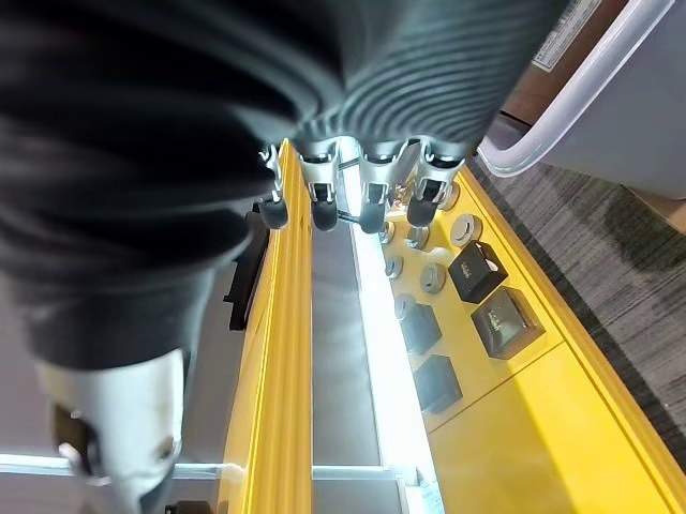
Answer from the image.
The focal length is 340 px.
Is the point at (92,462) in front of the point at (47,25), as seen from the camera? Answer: no
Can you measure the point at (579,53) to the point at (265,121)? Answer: approximately 0.435 metres
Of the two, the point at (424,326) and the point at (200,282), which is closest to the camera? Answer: the point at (200,282)
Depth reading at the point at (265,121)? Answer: approximately 0.062 metres
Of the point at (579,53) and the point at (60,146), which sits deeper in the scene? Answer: the point at (579,53)
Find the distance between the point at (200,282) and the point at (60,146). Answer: approximately 0.031 metres
